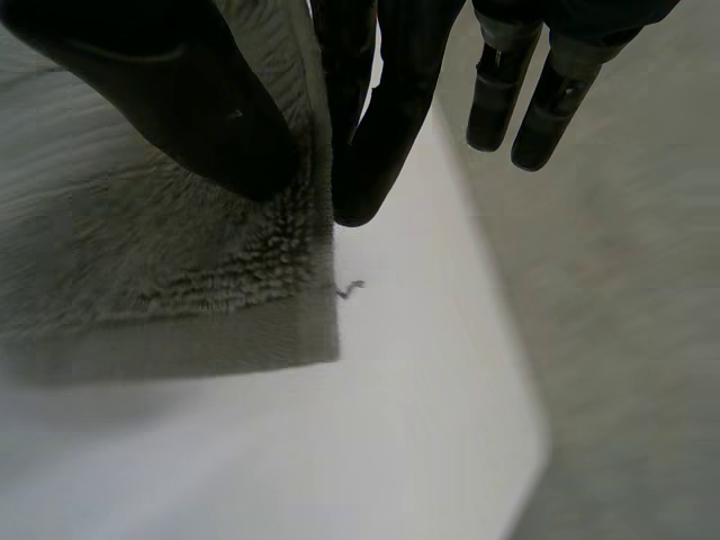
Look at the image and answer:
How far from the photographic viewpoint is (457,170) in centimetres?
64.5

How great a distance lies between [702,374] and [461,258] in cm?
30.6

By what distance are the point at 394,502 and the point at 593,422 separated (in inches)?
14.22

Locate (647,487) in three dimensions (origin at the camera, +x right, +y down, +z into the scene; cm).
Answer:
(37.3, 28.4, 56.2)

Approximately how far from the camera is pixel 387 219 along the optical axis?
48.8cm

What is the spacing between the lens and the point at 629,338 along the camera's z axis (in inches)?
21.57

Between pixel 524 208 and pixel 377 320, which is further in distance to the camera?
pixel 524 208

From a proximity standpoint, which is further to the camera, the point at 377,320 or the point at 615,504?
the point at 615,504

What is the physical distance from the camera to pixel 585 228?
1.833 ft

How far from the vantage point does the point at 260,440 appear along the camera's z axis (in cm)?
29.4

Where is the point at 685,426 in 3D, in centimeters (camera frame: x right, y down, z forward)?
(39.6, 19.3, 52.7)

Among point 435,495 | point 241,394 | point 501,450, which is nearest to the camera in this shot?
point 241,394

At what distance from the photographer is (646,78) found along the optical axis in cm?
49.6

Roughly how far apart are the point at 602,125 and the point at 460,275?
247 millimetres

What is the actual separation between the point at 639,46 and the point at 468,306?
0.36 metres

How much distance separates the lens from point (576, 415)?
60.1 centimetres

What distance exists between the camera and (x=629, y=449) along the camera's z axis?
0.57 m
